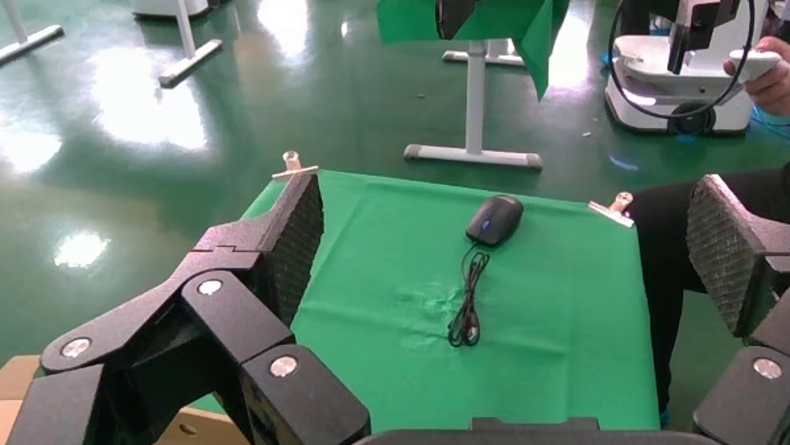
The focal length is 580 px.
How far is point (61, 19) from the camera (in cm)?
353.9
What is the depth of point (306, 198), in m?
0.146
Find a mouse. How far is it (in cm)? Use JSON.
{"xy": [495, 222], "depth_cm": 82.5}
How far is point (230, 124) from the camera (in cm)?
259.0
